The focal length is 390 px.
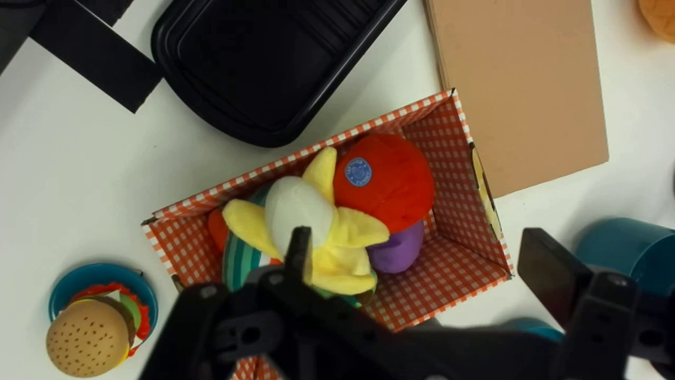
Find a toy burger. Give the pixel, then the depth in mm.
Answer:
(87, 334), 327 mm

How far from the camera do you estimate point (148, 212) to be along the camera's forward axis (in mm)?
382

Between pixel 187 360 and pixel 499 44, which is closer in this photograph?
pixel 187 360

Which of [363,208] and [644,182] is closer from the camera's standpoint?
[363,208]

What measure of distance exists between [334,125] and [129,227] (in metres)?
0.23

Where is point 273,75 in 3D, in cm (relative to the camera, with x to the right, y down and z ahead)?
(-6.4, -11.2, 37.5)

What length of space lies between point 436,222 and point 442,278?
7.3 centimetres

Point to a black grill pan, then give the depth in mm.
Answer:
[237, 69], 369 mm

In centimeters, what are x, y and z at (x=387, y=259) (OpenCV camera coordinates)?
(4.5, 6.4, 35.8)

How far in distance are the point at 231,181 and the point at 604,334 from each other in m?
0.25

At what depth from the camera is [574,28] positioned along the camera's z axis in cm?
41.1

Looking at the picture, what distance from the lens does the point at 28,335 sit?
0.38 metres

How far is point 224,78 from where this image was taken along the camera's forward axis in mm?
369

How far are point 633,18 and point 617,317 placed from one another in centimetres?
48.0

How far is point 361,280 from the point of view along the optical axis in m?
0.27

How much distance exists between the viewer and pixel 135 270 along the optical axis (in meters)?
0.39

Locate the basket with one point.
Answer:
[447, 124]

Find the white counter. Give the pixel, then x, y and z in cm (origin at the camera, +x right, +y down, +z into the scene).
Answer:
[42, 173], at (-27.6, -1.5, 36.1)

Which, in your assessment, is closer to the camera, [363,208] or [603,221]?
[363,208]

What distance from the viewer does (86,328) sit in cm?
32.7

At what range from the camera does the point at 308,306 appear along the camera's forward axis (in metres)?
0.10
